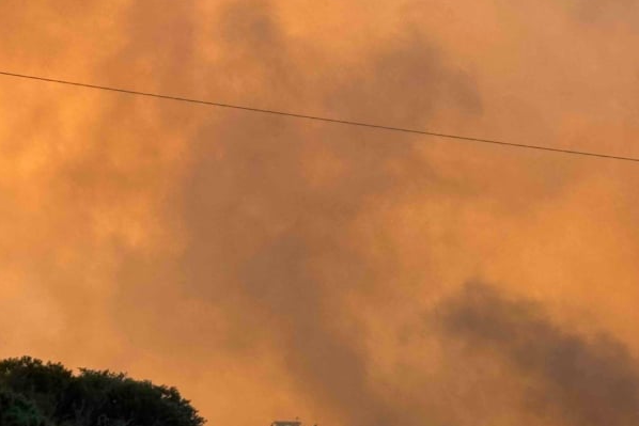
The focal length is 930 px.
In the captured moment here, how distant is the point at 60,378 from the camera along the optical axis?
17683 mm

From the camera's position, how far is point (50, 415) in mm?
16379

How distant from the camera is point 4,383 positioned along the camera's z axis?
16635 millimetres

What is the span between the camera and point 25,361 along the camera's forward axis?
1786 centimetres

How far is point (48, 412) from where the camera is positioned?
16335 millimetres

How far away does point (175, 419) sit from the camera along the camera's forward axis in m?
17.9

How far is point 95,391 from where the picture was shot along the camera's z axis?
17679 millimetres

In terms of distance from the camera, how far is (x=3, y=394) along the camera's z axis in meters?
13.3

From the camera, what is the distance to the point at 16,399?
13520 millimetres
